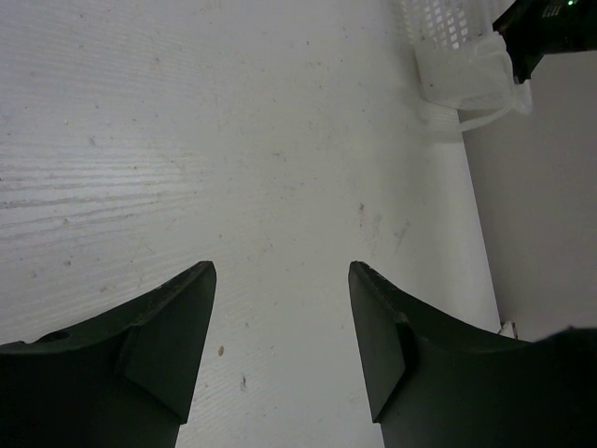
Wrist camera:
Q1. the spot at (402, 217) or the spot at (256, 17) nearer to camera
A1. the spot at (256, 17)

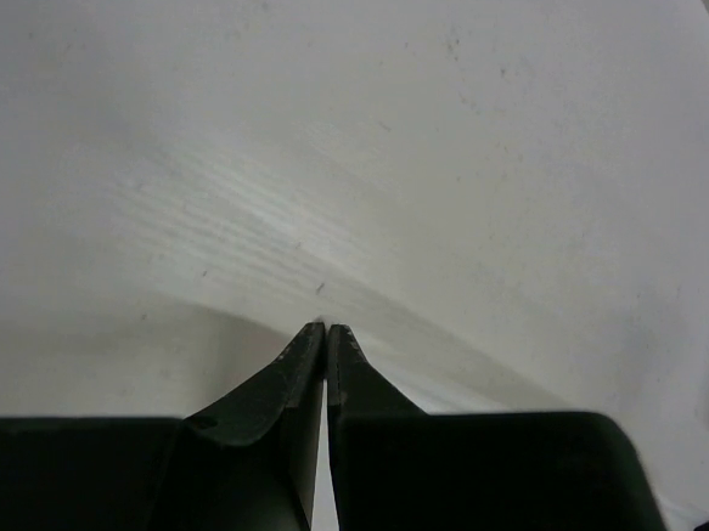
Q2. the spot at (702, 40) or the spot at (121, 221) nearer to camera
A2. the spot at (121, 221)

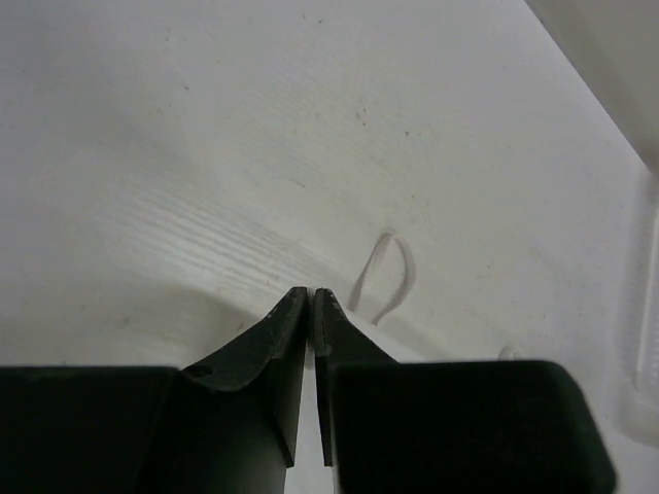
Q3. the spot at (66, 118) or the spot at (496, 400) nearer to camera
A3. the spot at (496, 400)

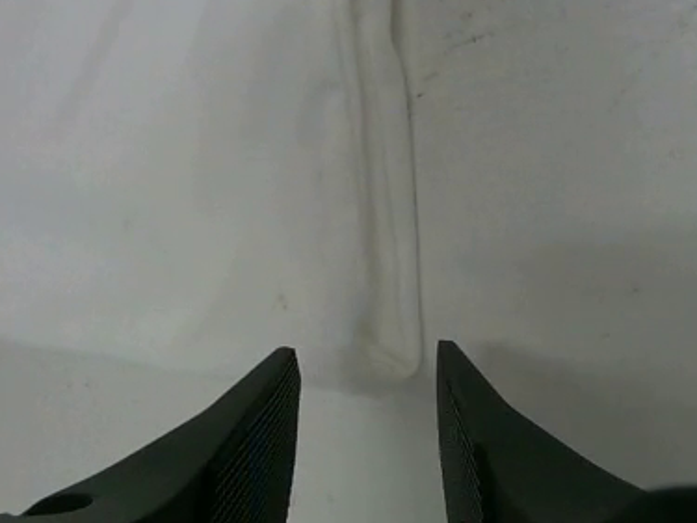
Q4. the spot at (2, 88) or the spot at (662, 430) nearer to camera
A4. the spot at (662, 430)

